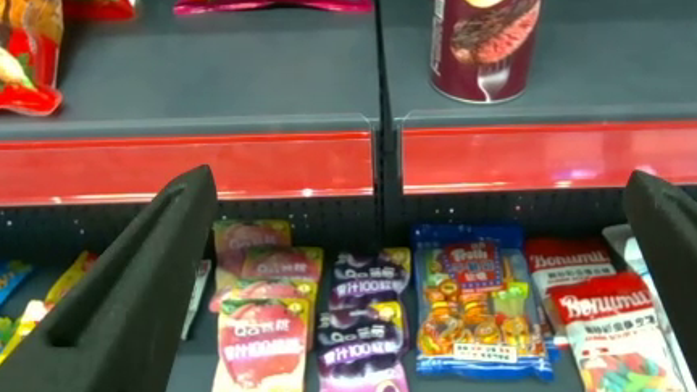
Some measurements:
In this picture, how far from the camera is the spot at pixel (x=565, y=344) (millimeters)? 644 millimetres
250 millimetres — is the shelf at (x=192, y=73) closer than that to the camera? no
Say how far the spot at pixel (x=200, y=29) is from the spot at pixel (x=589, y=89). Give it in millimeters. 310 millimetres
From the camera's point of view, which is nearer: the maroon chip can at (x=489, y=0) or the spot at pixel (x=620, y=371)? the maroon chip can at (x=489, y=0)
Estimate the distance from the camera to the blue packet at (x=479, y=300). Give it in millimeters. 663 millimetres
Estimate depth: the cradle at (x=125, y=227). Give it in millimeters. I don't see a cradle.
